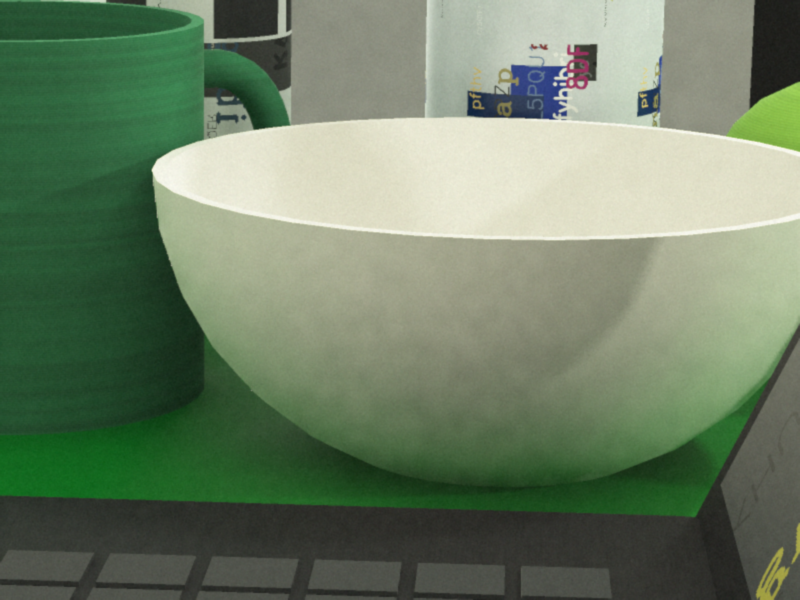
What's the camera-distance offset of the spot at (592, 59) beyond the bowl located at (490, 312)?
The spot at (592, 59) sits deeper in the scene than the bowl located at (490, 312), by 6.0 inches.
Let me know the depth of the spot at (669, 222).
Judging by eye, the spot at (669, 222) is 24.5 inches from the camera.
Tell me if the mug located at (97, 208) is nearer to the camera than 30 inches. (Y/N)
Y
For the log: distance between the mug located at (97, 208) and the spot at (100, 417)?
The distance from the mug located at (97, 208) to the spot at (100, 417) is 2.0 inches.
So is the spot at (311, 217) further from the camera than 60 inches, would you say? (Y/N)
N
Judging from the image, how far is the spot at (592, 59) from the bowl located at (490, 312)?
distance from the spot at (592, 59) to the bowl located at (490, 312) is roughly 6.6 inches
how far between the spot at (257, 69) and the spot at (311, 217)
Taking depth into account, the spot at (257, 69) and the spot at (311, 217) are 1.8 inches apart.
